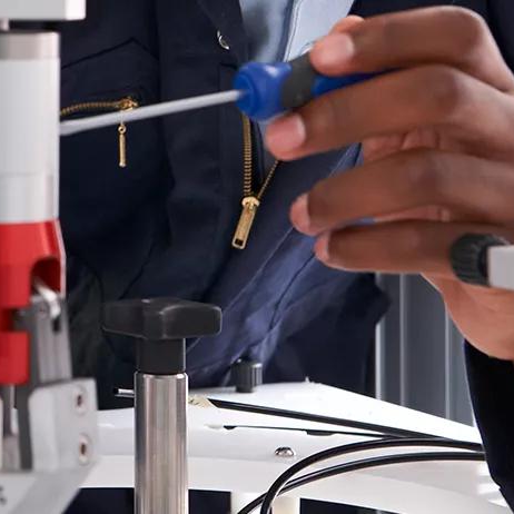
the screwdriver depth (from camera) ... 95 cm
